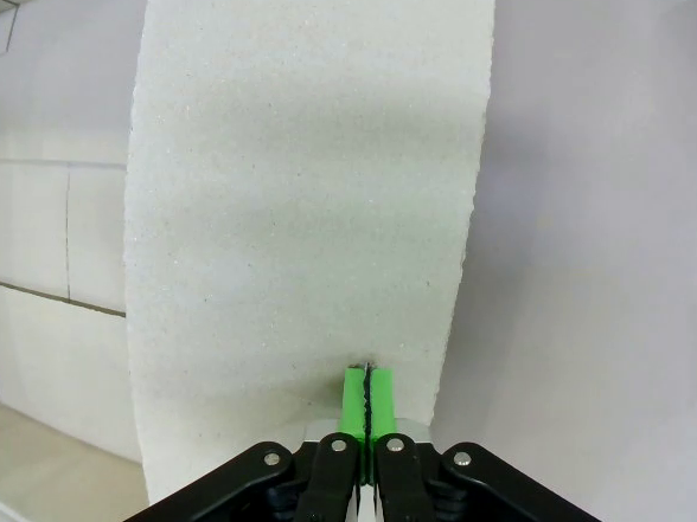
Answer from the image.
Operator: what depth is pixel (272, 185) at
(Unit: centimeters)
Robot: Approximately 13.6 cm.
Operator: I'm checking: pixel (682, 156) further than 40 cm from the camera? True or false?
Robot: False
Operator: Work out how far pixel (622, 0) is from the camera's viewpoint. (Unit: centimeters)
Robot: Its depth is about 17.6 cm.
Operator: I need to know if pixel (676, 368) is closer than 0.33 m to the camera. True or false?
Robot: True
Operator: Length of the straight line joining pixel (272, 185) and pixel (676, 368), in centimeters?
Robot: Around 26.6 cm.
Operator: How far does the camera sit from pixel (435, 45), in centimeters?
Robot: The camera is 12.5 cm from pixel (435, 45).
